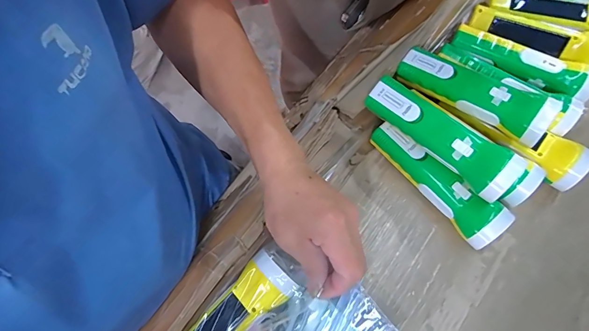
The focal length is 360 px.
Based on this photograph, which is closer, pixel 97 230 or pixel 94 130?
pixel 94 130

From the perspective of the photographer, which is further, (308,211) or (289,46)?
(289,46)

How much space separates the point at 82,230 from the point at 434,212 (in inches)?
13.69

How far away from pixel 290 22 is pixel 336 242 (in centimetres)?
42.8

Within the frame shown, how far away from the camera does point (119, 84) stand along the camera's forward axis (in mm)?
244

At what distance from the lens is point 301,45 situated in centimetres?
63.6

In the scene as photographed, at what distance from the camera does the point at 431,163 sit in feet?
1.280

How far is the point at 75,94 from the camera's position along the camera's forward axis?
0.662ft

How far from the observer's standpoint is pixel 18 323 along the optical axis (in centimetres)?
22.2

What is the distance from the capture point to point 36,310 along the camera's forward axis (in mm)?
226

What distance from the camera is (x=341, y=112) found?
432 millimetres

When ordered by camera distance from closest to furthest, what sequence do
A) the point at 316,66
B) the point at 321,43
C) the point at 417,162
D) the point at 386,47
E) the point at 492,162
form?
the point at 492,162 < the point at 417,162 < the point at 386,47 < the point at 321,43 < the point at 316,66

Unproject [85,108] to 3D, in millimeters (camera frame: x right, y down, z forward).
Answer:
(-124, -34, 212)

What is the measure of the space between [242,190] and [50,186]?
0.756 feet

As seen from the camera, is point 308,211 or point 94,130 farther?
point 308,211

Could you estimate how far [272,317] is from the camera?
13.51 inches

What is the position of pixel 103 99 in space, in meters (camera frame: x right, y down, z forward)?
(-0.122, -0.042, 0.226)

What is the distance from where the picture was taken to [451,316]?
1.214ft

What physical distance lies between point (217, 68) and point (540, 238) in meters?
0.396

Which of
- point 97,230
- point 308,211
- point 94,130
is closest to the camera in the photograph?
point 94,130

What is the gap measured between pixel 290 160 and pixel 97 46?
166 mm

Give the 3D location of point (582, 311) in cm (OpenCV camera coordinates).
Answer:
(30.5, 15.4, 37.6)

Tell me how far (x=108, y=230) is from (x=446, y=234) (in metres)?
0.339
